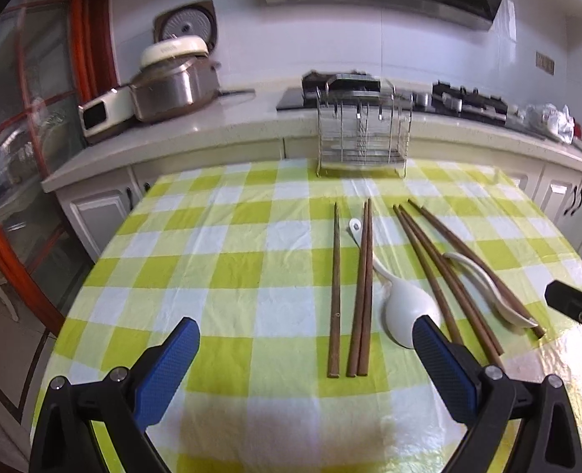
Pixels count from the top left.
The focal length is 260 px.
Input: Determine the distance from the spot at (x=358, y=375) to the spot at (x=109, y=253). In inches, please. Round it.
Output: 15 in
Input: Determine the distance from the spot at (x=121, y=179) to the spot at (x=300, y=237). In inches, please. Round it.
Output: 21 in
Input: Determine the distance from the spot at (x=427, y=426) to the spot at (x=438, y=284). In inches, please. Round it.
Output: 6 in
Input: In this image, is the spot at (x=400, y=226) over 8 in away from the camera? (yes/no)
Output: yes
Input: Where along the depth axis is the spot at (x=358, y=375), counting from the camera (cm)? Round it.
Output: 18 cm
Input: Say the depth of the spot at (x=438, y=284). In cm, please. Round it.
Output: 24 cm
